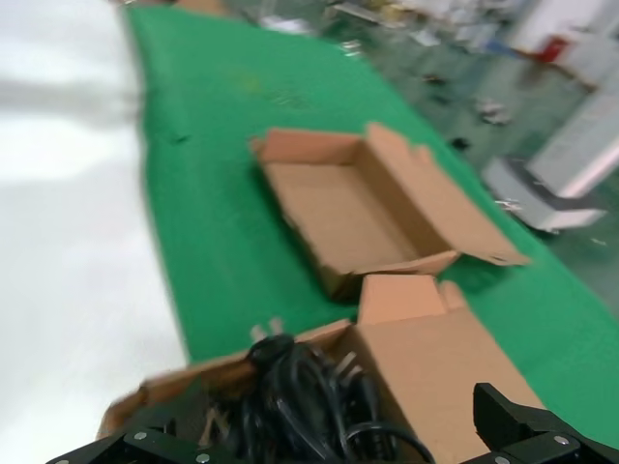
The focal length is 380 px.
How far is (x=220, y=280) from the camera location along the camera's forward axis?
1.275ft

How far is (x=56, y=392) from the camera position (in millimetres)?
273

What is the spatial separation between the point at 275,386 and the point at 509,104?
5051 millimetres

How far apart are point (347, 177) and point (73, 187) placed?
38.1cm

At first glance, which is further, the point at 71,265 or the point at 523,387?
the point at 523,387

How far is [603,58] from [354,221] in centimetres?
715.7

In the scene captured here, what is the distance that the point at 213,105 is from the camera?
61.2 cm

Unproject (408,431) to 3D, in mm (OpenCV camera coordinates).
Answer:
(75, 153, 292)

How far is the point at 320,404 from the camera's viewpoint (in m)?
0.266

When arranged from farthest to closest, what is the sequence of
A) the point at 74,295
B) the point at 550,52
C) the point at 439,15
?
1. the point at 550,52
2. the point at 439,15
3. the point at 74,295

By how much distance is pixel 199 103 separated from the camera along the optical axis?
0.601 metres

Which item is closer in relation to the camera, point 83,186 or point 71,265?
point 71,265

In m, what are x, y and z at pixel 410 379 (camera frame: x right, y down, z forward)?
(0.089, 0.131, 0.340)

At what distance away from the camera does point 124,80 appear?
570mm

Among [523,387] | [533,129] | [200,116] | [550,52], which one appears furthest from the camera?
[550,52]

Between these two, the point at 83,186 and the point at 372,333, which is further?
the point at 83,186

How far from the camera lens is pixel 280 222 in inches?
19.03

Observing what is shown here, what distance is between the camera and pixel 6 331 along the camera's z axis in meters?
0.288

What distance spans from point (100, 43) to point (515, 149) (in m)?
3.638

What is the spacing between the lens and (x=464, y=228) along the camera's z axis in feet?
1.923

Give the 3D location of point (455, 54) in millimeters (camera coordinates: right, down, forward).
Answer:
(1976, -2476, 5177)

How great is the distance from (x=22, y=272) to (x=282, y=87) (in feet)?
1.874

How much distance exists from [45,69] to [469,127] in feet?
11.474
